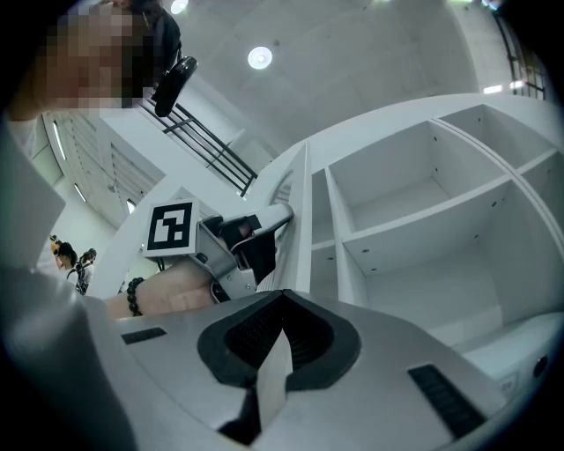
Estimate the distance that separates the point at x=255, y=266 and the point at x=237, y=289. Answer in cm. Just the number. 5.4
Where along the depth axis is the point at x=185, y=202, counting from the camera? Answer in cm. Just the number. 12.8
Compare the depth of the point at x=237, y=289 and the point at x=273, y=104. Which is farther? point at x=273, y=104
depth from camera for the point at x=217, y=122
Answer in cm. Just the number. 240.5
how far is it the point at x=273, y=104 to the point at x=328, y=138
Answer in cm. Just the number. 344.8
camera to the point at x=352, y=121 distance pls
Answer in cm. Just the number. 112.9
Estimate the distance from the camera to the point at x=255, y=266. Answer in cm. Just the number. 18.7
